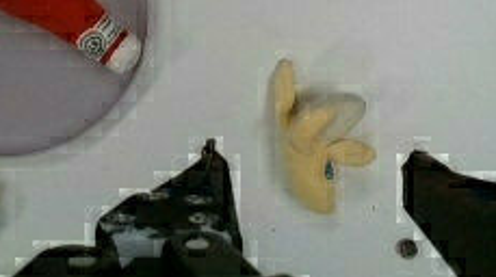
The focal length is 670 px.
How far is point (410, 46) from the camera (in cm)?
55.6
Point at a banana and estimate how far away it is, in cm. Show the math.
Location: (310, 150)
Opposite edges: (278, 142), (355, 126)
Span in the image = √((355 − 278)² + (142 − 126)²) = 79 px
True span ≈ 6.5 cm
Depth = focal length × true span / span in the image = 670 × 6.5 / 79 = 55.1 cm
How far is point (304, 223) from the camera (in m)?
0.556
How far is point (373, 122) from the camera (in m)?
0.556
